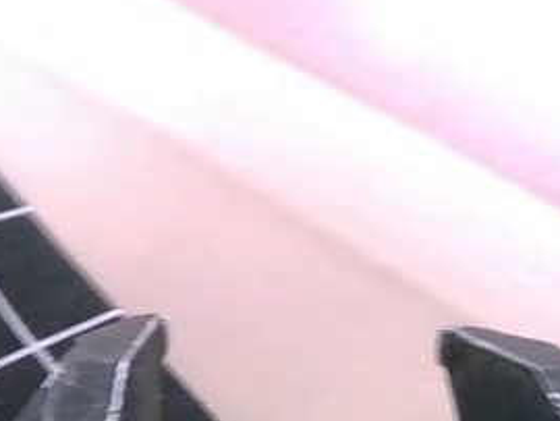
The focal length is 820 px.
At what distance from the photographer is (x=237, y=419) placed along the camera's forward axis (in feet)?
0.605

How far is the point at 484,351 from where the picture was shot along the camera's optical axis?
3.44 inches

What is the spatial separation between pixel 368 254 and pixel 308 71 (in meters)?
0.076

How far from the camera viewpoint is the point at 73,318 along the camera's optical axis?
0.627ft

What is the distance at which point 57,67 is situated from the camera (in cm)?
25.8

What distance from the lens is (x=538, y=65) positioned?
11.86 inches

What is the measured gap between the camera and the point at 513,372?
0.263ft

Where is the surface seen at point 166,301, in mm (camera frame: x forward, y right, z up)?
(203, -28, -23)

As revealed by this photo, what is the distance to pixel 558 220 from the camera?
25.3 centimetres

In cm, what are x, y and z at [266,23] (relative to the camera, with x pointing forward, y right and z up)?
(28.9, -0.5, 6.5)

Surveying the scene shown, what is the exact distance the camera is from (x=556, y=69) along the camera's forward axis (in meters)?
0.302

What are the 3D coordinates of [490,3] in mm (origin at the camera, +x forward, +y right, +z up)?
(321, 80, 79)

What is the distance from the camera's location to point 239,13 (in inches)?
11.41
